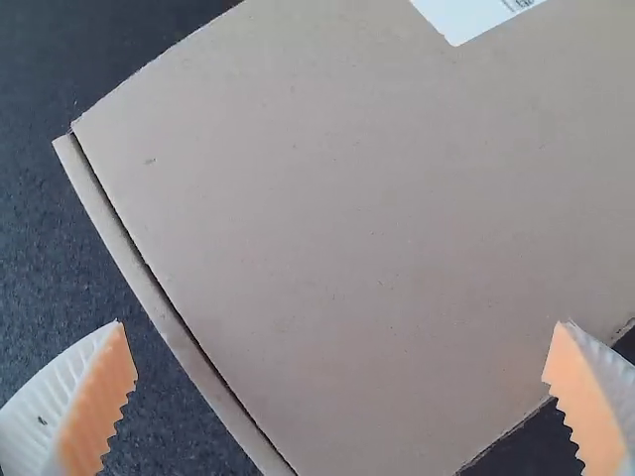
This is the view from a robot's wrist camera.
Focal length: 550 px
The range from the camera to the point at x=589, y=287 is 12 centimetres.
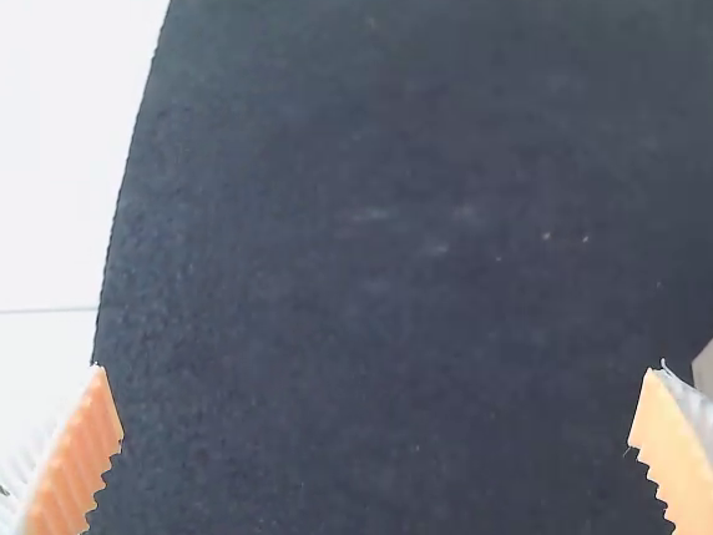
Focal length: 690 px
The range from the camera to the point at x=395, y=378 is 38 centimetres.
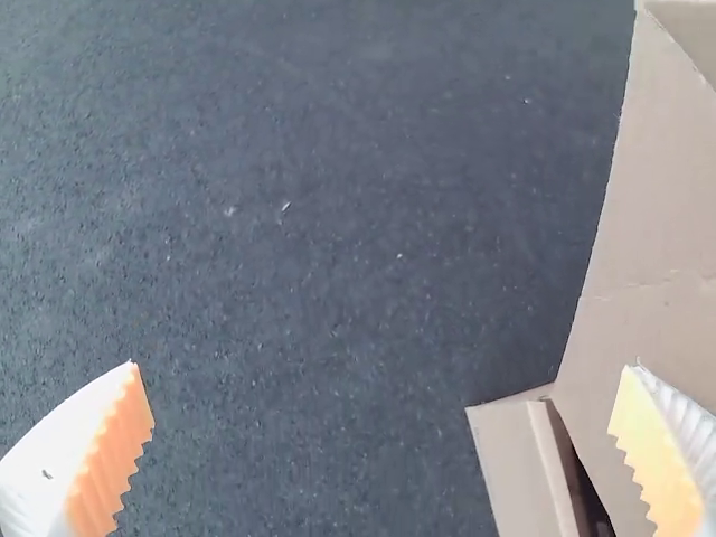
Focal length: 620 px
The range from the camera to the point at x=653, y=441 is 10 centimetres.
